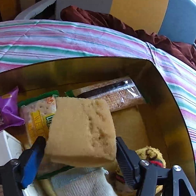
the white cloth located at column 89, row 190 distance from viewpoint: 8.3 centimetres
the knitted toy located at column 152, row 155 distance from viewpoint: 9.9 centimetres
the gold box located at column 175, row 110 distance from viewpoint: 14.7 centimetres
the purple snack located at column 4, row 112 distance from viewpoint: 11.1 centimetres
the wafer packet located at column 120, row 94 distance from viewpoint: 16.7 centimetres
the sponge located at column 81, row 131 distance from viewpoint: 9.6 centimetres
